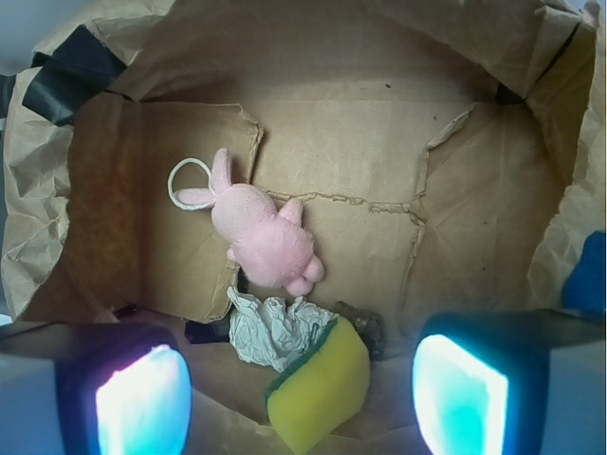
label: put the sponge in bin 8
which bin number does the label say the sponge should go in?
it should go in bin 8.
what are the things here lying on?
creased brown paper or cardboard
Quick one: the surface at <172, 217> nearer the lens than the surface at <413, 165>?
No
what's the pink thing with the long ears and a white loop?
it's a small plush bunny.
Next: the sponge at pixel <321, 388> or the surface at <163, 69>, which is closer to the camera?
The sponge at pixel <321, 388>
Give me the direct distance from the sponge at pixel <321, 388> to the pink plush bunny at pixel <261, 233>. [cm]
8.3 cm
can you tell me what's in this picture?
a view between two glowing gripper fingers of a pink bunny toy, a crumpled whitish wad, a yellow and green sponge and a dark lump on creased brown paper or cardboard.
